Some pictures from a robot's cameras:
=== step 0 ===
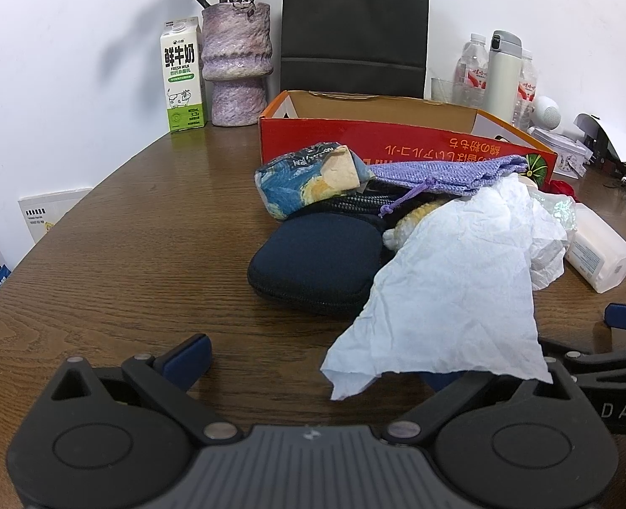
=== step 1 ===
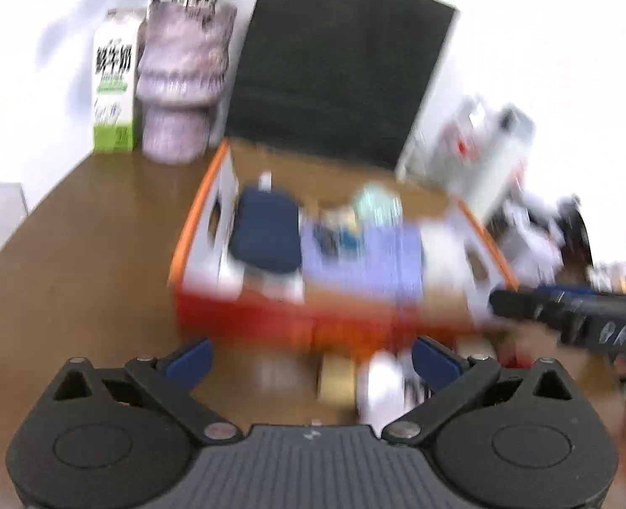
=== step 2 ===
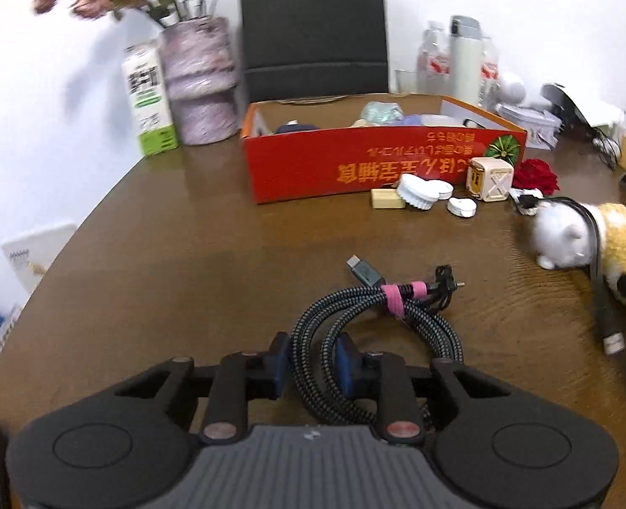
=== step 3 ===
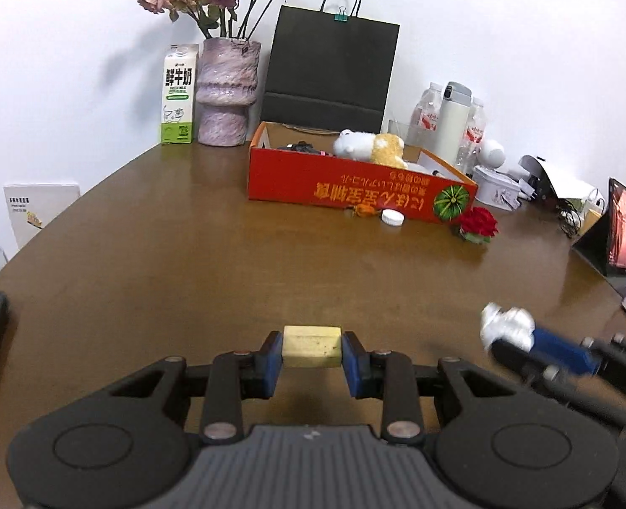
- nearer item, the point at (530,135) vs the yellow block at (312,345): The yellow block at (312,345)
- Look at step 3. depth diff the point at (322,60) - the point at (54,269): 31.0 cm
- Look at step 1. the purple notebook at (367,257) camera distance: 32.4 cm
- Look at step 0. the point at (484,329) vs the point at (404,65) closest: The point at (484,329)
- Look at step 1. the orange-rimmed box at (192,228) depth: 21.4 cm
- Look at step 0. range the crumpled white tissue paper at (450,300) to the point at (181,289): 15.7 cm
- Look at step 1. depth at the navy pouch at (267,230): 28.3 cm
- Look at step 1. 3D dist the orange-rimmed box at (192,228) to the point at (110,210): 17.3 cm
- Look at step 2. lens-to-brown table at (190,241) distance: 26.4 cm
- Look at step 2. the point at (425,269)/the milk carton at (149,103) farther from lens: The milk carton at (149,103)
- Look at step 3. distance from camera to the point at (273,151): 35.0 cm
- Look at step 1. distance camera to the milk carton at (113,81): 32.2 cm
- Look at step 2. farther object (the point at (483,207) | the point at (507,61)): The point at (507,61)
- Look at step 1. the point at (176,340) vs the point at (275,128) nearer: The point at (176,340)
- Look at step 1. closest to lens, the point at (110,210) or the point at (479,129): The point at (110,210)
